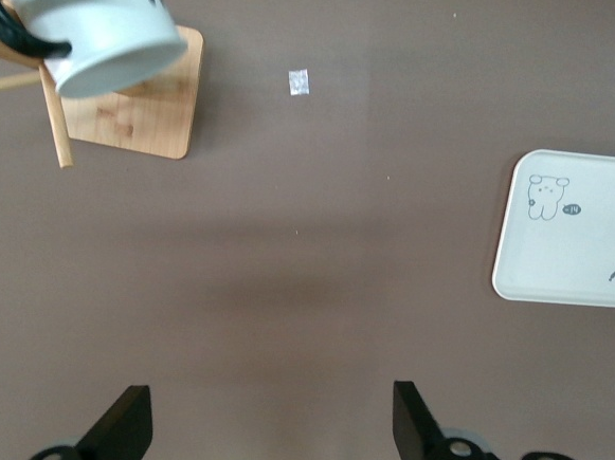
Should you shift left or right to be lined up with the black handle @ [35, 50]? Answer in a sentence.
Horizontally, the black handle @ [35, 50] is offset from the gripper to the left.
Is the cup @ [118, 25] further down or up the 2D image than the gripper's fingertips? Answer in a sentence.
The cup @ [118, 25] is further up in the 2D image.
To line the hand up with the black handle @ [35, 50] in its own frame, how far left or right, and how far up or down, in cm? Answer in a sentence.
Aligning the claw with the black handle @ [35, 50] in the end effector's frame takes 14.0 cm left and 16.2 cm up.
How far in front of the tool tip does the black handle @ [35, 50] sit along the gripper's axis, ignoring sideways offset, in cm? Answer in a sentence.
To be level with the black handle @ [35, 50], the gripper must still advance 8.0 cm.
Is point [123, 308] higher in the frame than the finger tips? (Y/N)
Y.
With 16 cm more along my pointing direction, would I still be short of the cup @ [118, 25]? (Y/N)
N
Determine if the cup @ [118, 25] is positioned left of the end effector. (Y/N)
Y
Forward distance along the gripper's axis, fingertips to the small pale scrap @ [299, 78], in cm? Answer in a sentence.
The fingertips would come level with the small pale scrap @ [299, 78] after a forward move of 38.1 cm.
